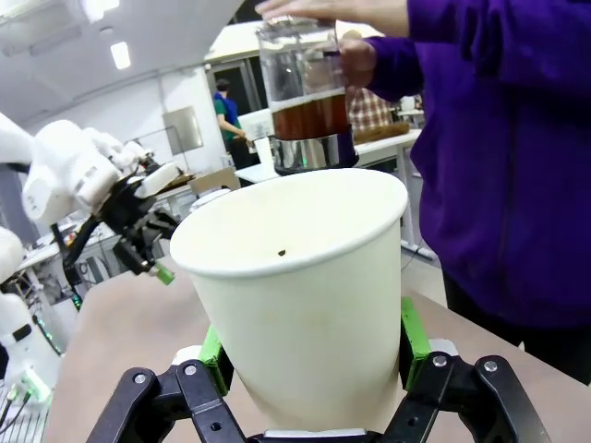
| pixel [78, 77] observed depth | 382.9 centimetres |
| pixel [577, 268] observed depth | 26.2 centimetres |
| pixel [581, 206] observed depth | 24.7 centimetres |
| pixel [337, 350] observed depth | 8.8 centimetres |
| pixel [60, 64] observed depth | 297.1 centimetres |
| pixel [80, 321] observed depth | 64.2 centimetres |
